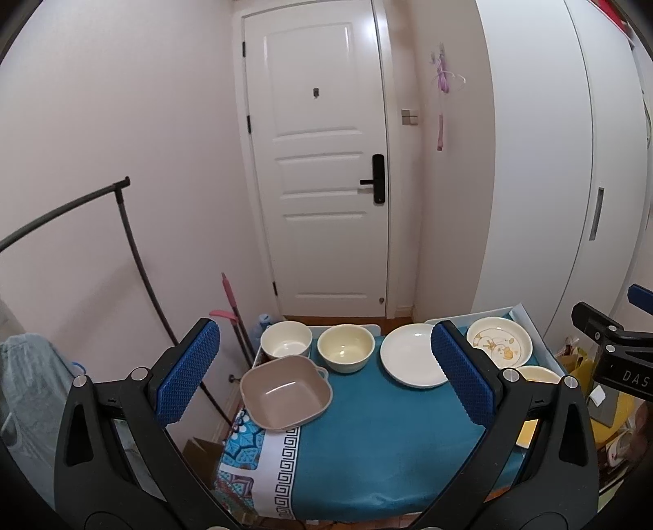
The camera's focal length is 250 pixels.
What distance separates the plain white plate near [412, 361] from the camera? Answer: 53.8cm
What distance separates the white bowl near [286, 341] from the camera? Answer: 60.1cm
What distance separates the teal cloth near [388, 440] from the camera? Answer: 37.5cm
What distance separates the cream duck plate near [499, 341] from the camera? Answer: 52.3cm
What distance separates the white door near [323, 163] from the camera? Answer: 131.3cm
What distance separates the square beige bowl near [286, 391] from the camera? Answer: 49.1cm
